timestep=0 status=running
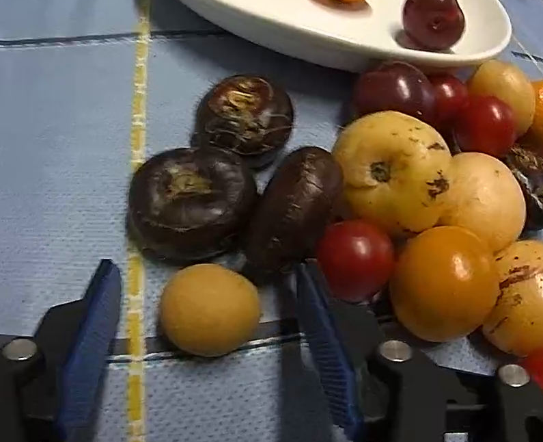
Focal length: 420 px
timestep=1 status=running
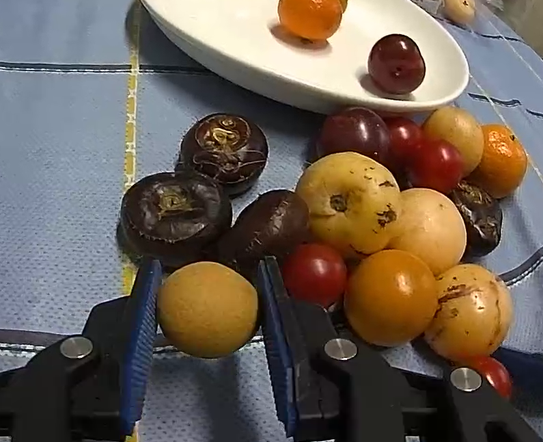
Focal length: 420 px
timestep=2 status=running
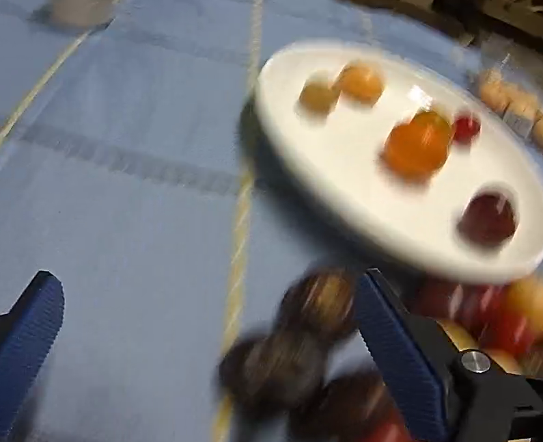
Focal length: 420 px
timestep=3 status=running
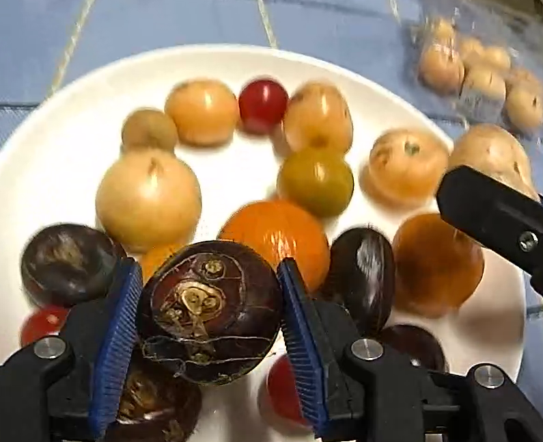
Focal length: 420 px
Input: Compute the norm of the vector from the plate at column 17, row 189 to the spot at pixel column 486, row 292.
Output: ~0.229 m.
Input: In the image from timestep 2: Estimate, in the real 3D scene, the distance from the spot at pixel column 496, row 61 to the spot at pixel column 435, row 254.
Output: ~0.365 m.
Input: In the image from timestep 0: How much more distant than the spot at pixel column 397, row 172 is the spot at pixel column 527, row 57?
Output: ~0.158 m.
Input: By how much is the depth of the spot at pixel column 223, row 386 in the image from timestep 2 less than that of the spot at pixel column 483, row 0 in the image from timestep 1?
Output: 0.254 m.
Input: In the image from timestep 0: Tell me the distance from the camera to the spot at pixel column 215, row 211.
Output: ~0.128 m.
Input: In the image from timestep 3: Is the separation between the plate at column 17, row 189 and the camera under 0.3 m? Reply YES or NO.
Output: YES.
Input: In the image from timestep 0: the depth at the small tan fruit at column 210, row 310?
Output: ~0.110 m.
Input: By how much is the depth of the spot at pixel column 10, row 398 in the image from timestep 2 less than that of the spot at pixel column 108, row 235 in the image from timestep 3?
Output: 0.094 m.
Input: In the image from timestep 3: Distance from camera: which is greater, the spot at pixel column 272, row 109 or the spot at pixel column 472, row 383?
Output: The spot at pixel column 272, row 109.
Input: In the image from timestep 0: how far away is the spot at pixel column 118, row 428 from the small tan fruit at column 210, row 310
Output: ~0.046 m.
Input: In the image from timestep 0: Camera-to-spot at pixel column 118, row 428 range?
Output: ~0.107 m.
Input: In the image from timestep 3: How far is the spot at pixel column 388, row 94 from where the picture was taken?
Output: ~0.248 m.
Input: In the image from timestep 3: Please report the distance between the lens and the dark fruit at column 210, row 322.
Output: ~0.105 m.
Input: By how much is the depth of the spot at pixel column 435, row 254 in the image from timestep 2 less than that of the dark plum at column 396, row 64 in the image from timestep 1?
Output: 0.033 m.
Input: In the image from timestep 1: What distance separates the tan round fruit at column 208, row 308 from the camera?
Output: ~0.108 m.
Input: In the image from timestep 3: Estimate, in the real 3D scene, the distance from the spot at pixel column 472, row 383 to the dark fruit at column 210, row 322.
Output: ~0.065 m.
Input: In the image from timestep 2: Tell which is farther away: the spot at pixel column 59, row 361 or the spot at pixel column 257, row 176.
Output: The spot at pixel column 257, row 176.
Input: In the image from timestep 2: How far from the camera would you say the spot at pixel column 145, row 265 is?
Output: ~0.205 m.
